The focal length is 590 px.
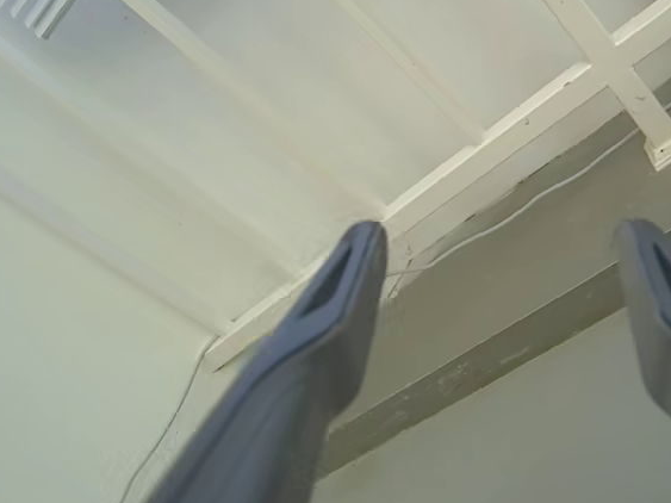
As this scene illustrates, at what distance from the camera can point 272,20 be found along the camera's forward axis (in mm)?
986

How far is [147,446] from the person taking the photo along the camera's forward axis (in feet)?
3.688

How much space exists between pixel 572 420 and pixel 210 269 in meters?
0.683

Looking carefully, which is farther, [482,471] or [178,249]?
[178,249]

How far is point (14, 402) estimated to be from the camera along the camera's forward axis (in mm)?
1043

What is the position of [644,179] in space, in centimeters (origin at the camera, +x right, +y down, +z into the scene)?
(42.5, -9.6, 73.5)

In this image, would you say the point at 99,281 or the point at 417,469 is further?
the point at 99,281

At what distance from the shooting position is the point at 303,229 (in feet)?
3.877

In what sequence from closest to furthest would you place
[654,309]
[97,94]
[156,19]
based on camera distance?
[654,309] → [156,19] → [97,94]

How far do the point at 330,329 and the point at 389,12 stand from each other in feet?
3.076

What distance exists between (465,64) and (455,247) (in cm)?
32.5

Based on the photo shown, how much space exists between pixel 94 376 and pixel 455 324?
59.7cm

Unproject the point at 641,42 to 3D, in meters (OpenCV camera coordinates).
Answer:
(0.371, -0.256, 0.634)

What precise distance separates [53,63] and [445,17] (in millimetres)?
618

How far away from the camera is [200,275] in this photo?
3.658 feet

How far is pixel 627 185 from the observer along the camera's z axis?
0.756 m

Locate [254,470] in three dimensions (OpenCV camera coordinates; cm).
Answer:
(-0.8, 2.4, 7.1)

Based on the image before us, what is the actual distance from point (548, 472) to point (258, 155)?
0.743m

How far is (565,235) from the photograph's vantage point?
806 mm

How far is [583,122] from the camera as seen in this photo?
92.9 cm

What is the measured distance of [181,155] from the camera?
108.9 cm

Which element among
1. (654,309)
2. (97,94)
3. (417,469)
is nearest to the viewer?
(654,309)

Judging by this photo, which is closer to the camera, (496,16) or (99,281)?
(496,16)
